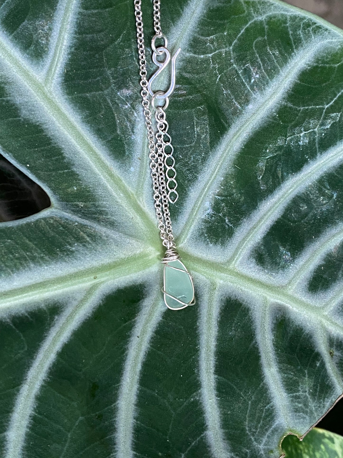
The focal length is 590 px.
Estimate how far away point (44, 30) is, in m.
0.219
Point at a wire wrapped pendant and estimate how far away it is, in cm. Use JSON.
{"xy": [177, 282], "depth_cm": 23.1}
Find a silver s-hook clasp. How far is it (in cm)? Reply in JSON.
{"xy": [162, 67], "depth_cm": 22.7}
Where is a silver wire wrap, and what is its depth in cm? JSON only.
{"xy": [168, 259], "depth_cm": 23.0}
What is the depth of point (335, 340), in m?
0.244
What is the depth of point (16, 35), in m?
0.218
